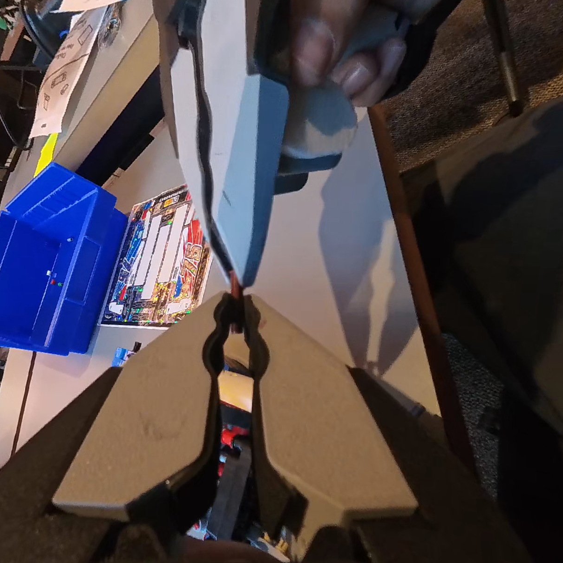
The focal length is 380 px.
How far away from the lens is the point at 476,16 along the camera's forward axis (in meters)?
1.147

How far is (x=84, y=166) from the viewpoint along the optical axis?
21.56 inches

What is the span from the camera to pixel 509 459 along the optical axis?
30.8cm

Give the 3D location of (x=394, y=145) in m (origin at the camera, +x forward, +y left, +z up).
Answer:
(1.161, -0.299, 0.365)

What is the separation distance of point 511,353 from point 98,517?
0.293 metres

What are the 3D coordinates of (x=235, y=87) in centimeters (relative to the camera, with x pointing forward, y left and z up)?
(12.5, 1.6, 5.8)

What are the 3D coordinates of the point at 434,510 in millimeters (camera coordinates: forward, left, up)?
(63, -26, -39)

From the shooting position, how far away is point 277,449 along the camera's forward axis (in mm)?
71

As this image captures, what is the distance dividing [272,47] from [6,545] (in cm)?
13.7

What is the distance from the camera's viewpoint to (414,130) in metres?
1.136

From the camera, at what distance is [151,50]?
16.88 inches

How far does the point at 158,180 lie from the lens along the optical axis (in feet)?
1.500

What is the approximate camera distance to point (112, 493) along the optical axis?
58 millimetres

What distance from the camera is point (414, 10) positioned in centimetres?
19.0
